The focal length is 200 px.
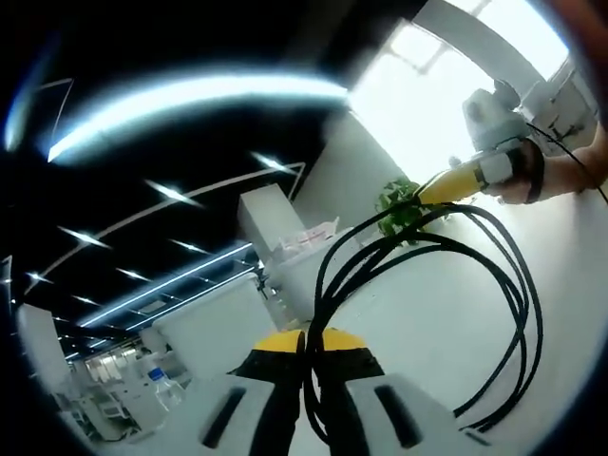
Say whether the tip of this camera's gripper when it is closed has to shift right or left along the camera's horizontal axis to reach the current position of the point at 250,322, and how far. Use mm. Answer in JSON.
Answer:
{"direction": "left", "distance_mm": 203}

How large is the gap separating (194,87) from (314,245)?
1921 mm

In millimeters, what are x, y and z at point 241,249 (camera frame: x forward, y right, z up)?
(4350, -1577, -400)

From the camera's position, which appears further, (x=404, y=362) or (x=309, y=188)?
(x=309, y=188)

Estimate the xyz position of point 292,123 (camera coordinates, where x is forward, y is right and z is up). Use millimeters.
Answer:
(2586, -277, 1549)

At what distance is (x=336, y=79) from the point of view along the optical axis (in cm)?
218.3

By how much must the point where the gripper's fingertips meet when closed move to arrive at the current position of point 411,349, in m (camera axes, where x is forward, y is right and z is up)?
(0.078, 0.132, -0.101)

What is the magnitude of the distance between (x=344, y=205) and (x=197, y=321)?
3.119 meters

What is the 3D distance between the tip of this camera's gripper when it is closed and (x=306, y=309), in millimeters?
627

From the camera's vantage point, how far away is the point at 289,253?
743 millimetres

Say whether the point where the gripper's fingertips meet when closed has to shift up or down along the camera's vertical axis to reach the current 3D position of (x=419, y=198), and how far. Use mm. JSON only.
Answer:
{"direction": "up", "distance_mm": 77}

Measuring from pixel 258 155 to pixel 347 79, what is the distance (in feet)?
5.745

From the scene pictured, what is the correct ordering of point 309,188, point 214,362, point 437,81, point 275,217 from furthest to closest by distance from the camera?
point 309,188
point 275,217
point 437,81
point 214,362

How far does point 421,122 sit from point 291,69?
1647mm

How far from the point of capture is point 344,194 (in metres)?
3.314

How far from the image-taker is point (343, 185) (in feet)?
10.701

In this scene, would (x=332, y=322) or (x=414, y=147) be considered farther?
(x=414, y=147)

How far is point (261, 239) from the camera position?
304.2 centimetres

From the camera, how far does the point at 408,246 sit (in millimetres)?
888

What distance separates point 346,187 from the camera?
3237mm

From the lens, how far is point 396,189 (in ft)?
3.007

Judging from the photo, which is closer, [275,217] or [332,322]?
[332,322]

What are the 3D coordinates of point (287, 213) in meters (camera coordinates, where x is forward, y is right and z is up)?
(3.270, -0.394, 0.302)

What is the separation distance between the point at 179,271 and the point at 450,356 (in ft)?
16.638

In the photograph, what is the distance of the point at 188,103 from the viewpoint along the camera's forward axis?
1.494 m

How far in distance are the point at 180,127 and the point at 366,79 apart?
2.436 metres

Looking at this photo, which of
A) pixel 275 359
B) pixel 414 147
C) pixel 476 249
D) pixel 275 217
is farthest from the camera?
pixel 275 217
